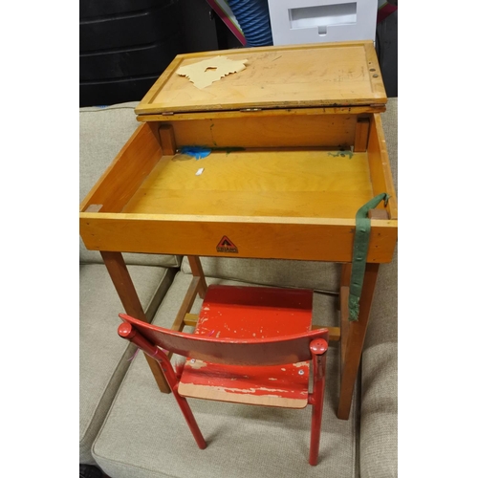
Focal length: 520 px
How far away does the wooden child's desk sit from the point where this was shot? Approximately 117.4 centimetres
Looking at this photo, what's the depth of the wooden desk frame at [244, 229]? Approximately 92.5 centimetres
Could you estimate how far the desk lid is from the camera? Approximately 115.2 centimetres
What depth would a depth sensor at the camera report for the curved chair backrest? Approximately 82.7 centimetres
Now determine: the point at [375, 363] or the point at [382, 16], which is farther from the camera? The point at [382, 16]
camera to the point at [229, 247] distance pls Approximately 95.8 centimetres
